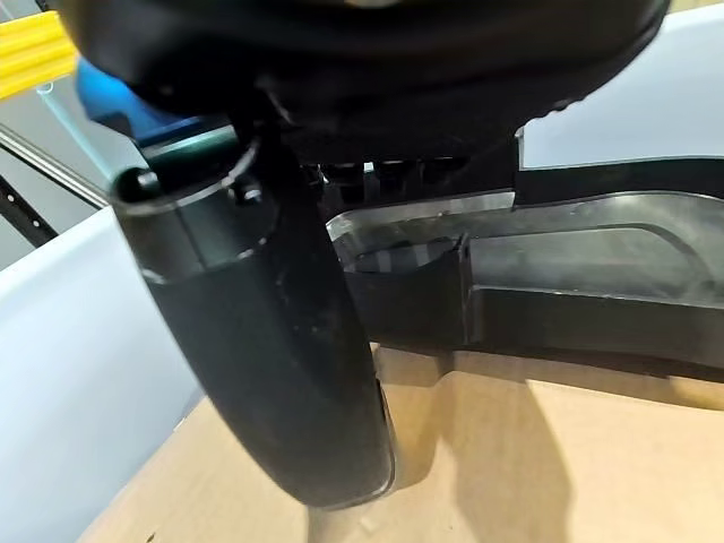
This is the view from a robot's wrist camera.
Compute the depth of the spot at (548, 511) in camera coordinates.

88 millimeters

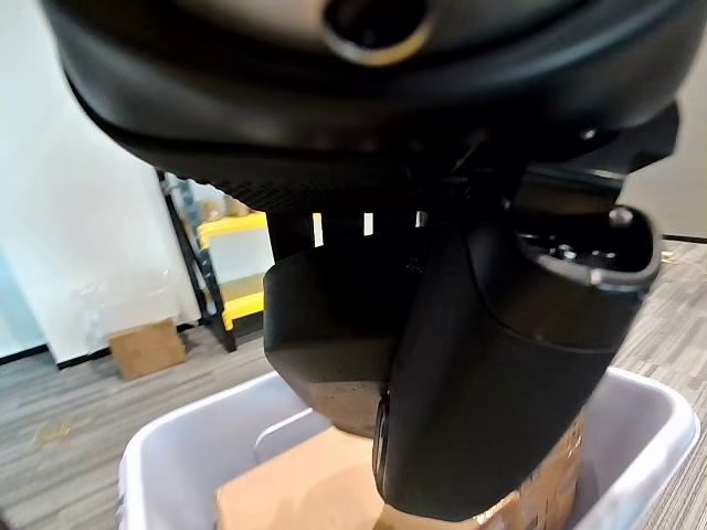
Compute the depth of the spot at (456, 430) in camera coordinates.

72 millimeters

